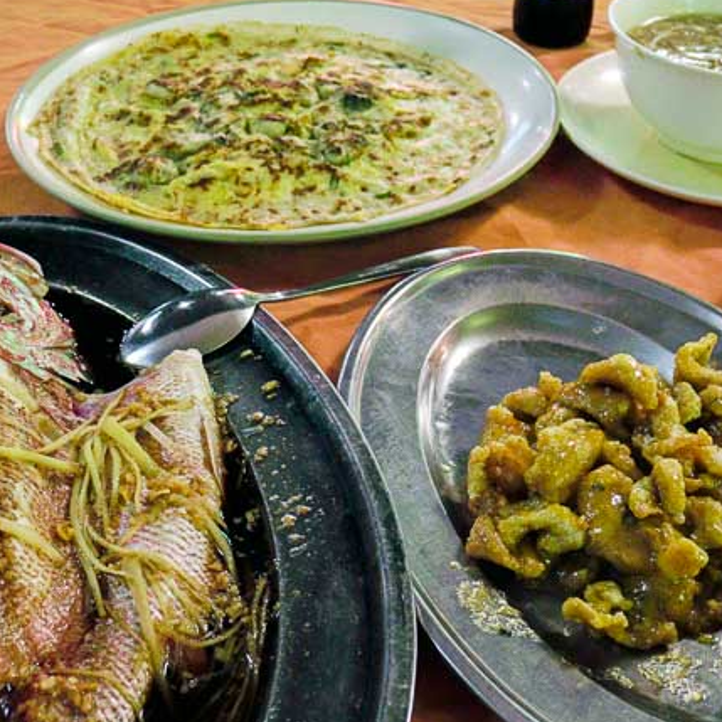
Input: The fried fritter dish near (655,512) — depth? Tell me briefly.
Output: About 36.8 cm.
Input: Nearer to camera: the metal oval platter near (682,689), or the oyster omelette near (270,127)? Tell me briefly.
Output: I'd say the metal oval platter.
